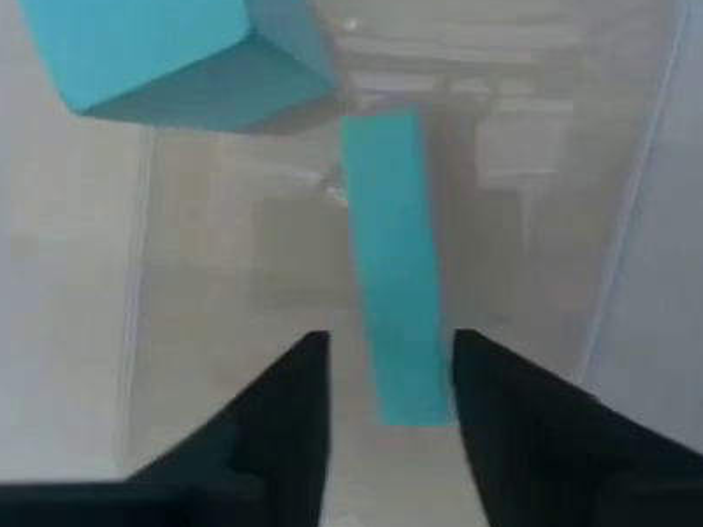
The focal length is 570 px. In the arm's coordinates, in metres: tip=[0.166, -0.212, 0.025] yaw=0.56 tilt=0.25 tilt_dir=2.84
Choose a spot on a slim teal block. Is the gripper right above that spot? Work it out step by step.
Slim teal block: at (391, 264)
Spot straight below the gripper: (401, 348)
Gap right in the image ≈ -0.002 m
Gap up in the image ≈ 0.017 m
Image right, in the arm's axes = (cos(yaw), sin(yaw)) = (cos(0.56), sin(0.56)) = (0.847, 0.531)
Image up, in the arm's axes = (-sin(yaw), cos(yaw)) = (-0.531, 0.847)
Move = gap right × image right + gap up × image up = -0.002 × (0.847, 0.531) + 0.017 × (-0.531, 0.847) = (-0.011, 0.013) m
Target = tip + move = (0.166, -0.212) + (-0.011, 0.013) = (0.155, -0.199) m
Length of the move = √((-0.011)² + 0.013²) = 0.017 m
Lined up (within 0.02 m)? 0.017 < 0.02, so yes
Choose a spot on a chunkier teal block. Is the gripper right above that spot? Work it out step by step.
Chunkier teal block: at (160, 34)
Spot straight below the gripper: (401, 348)
Gap right in the image ≈ -0.027 m
Gap up in the image ≈ 0.053 m
Image right, in the arm's axes = (cos(yaw), sin(yaw)) = (cos(0.56), sin(0.56)) = (0.847, 0.531)
Image up, in the arm's axes = (-sin(yaw), cos(yaw)) = (-0.531, 0.847)
Move = gap right × image right + gap up × image up = -0.027 × (0.847, 0.531) + 0.053 × (-0.531, 0.847) = (-0.051, 0.031) m
Target = tip + move = (0.166, -0.212) + (-0.051, 0.031) = (0.115, -0.181) m
Length of the move = √((-0.051)² + 0.031²) = 0.060 m
Lined up (within 0.02 m)? 0.060 ≥ 0.02, so no
